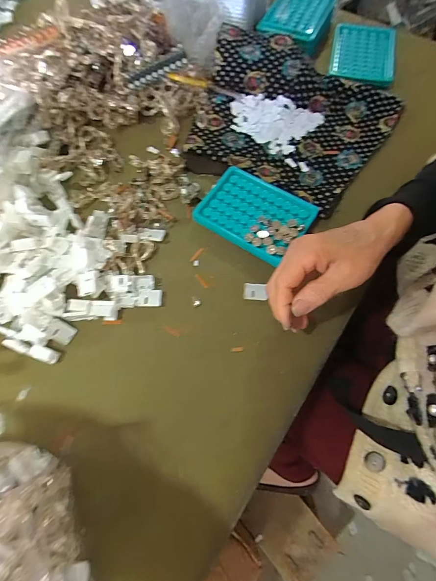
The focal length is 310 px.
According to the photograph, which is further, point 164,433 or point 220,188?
point 220,188

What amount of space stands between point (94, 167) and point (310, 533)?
831mm

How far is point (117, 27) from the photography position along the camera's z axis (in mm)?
439

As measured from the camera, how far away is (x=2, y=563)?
21.4 centimetres

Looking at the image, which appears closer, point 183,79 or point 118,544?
point 118,544

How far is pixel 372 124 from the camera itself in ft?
1.524

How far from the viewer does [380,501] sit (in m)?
0.358

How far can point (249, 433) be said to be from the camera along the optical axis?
31.1 centimetres

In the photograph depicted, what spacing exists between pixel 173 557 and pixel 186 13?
72.1cm

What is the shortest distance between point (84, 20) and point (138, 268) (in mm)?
349

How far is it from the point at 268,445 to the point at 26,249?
1.153ft

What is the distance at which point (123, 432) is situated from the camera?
31.8 cm

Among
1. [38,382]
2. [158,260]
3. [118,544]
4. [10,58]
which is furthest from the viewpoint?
[10,58]

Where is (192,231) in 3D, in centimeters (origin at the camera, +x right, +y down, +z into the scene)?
(-3.4, -7.7, 40.8)

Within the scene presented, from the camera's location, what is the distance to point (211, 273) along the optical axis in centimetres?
38.5

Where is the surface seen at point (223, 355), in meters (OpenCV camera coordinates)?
(0.006, 0.072, 0.344)

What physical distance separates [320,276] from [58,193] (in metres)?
0.362

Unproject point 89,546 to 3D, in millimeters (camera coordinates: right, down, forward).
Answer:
(-115, 229, 278)

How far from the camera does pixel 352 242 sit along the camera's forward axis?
0.896 ft

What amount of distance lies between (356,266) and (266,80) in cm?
35.9

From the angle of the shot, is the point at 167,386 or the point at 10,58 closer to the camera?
the point at 167,386

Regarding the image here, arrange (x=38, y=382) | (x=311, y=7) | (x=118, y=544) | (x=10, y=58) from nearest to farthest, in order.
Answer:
(x=118, y=544) → (x=38, y=382) → (x=10, y=58) → (x=311, y=7)

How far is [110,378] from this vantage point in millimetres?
338
